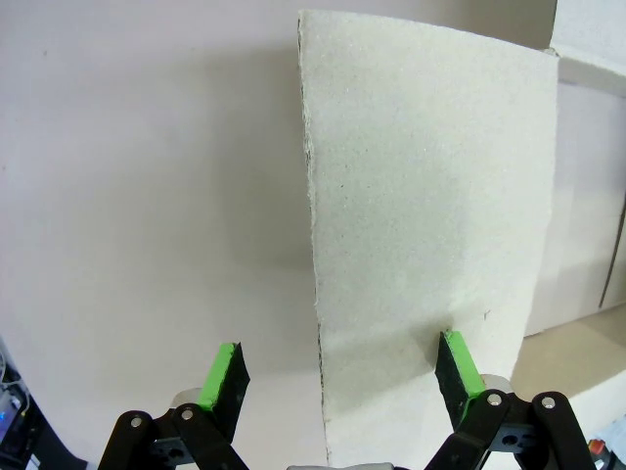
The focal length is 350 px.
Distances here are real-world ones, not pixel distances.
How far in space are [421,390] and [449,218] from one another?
0.08 meters

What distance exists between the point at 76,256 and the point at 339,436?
0.683 feet

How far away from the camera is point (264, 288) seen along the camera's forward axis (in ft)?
0.86

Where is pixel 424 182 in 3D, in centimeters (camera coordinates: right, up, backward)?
(4.1, 2.1, -11.8)

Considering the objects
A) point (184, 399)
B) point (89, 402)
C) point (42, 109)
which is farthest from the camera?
point (89, 402)

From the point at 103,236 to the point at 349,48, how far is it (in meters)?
0.20

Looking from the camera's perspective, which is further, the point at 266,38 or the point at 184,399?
the point at 266,38

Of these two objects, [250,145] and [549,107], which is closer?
[549,107]

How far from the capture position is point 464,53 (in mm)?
104

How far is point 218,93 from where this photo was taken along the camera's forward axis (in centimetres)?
21.0

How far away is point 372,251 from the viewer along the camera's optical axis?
122 millimetres

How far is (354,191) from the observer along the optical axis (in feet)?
0.38

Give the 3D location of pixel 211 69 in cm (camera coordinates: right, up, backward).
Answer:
(-6.0, 11.1, -20.3)

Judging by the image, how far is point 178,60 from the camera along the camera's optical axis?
196mm

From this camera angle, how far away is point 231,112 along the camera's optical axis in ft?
0.71

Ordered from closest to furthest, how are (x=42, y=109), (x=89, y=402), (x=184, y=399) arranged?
(x=184, y=399) → (x=42, y=109) → (x=89, y=402)

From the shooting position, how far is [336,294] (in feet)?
0.41

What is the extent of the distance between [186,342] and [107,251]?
0.309ft

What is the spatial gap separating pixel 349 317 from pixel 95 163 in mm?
189

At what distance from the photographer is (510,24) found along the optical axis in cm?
20.4

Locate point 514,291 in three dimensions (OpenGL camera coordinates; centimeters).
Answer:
(9.4, -2.2, -14.0)

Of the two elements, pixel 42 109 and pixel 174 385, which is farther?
pixel 174 385

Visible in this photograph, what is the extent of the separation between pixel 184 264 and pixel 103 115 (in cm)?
11.8
